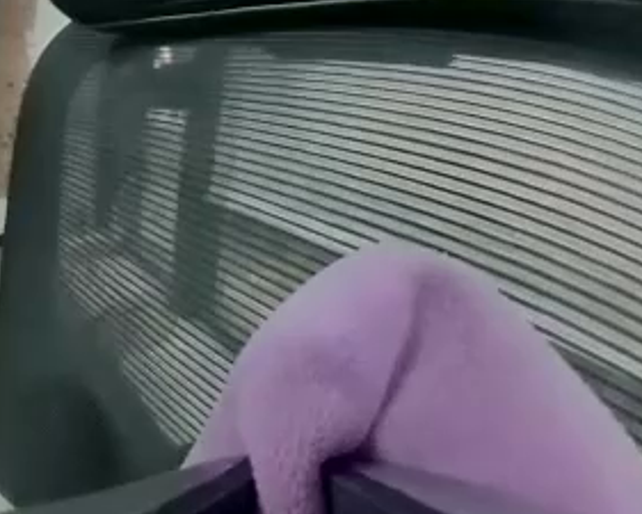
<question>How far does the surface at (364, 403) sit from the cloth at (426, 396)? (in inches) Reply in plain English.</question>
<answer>I'd say 0.8 inches.</answer>
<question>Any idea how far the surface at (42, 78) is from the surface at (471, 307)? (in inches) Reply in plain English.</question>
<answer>It comes to 14.0 inches.</answer>
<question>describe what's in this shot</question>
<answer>A gripper holds a bunched purple cloth in front of a dark, glossy panel with rounded corners and many thin parallel lines across it.</answer>
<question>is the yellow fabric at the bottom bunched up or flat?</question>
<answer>The fabric is purple, not yellow, and it's bunched up.</answer>
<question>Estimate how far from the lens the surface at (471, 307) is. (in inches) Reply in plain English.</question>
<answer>The camera is 4.1 inches from the surface at (471, 307).</answer>
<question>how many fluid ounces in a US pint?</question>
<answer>16 US fl oz</answer>
